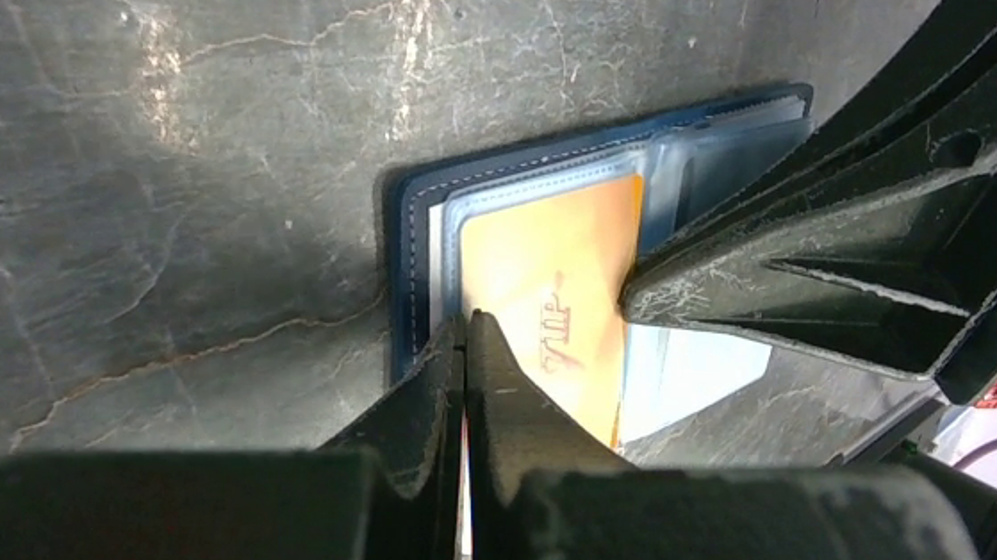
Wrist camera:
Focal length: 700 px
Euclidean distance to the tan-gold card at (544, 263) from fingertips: 2.6 centimeters
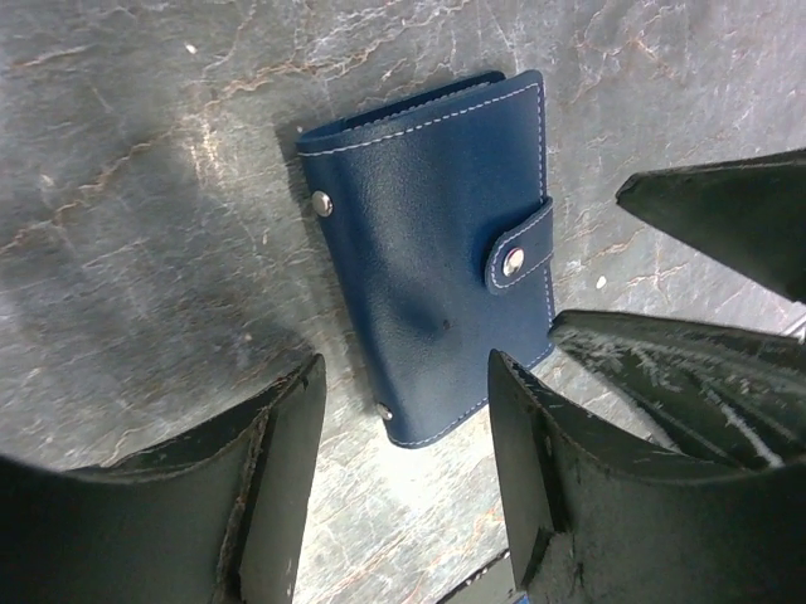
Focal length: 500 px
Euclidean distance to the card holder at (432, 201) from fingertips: 5.0 centimeters
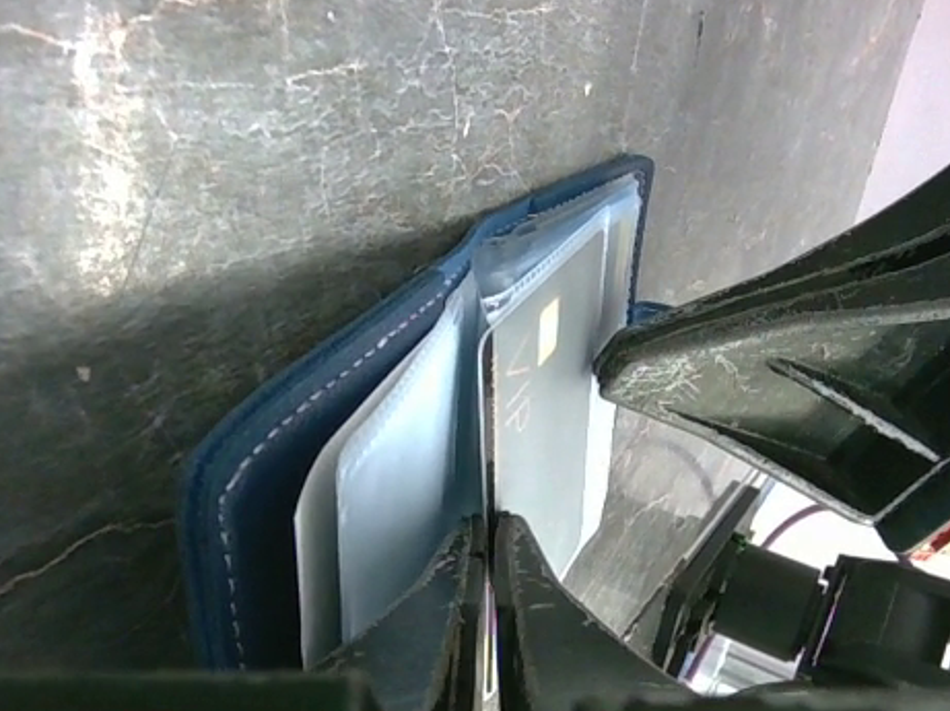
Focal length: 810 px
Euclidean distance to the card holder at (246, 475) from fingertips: 6.6 centimeters
